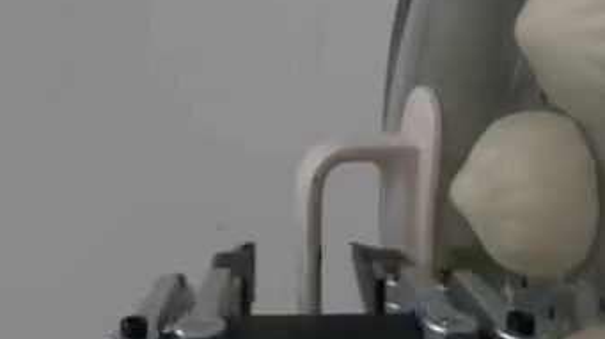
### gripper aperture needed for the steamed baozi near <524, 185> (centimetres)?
My estimate is 7 cm.

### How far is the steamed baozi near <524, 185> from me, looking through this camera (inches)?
Its depth is about 10 in.

